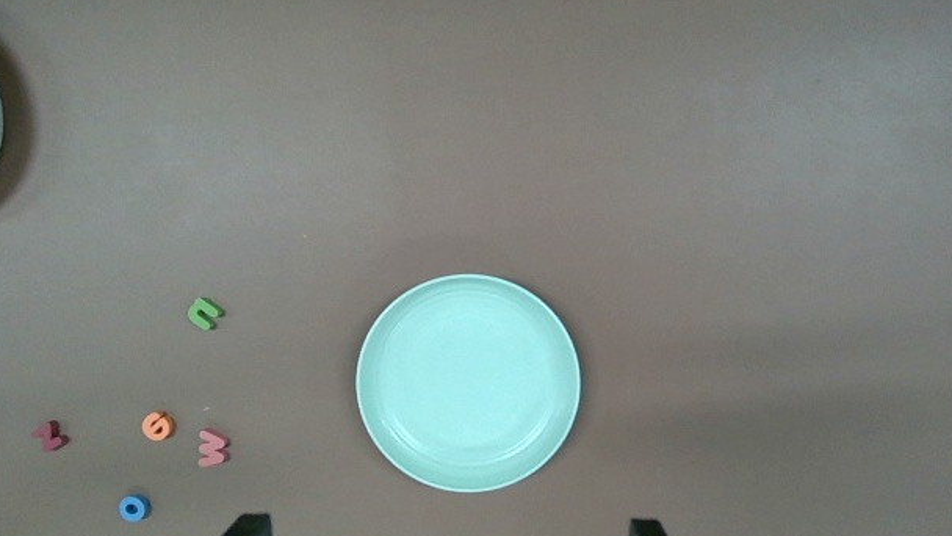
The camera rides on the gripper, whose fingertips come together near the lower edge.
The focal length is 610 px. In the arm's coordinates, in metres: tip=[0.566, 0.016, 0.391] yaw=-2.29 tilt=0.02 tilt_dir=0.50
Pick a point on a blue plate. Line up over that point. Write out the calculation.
Blue plate: at (468, 362)
Spot straight below the gripper: (488, 330)
Error right in the image: about -0.018 m
Error up in the image: about -0.029 m
Image right, in the arm's axes = (cos(yaw), sin(yaw)) = (cos(-2.29), sin(-2.29)) = (-0.659, -0.752)
Image up, in the arm's axes = (-sin(yaw), cos(yaw)) = (0.752, -0.659)
Move = error right * image right + error up * image up = -0.018 * (-0.659, -0.752) + (-0.029) * (0.752, -0.659) = (-0.010, 0.033) m
New position = tip + move = (0.566, 0.016) + (-0.010, 0.033) = (0.556, 0.049) m
Length of the move = sqrt((-0.010)^2 + 0.033^2) = 0.034 m
Lined up before moving (within 0.02 m)? 0.034 >= 0.02, so no
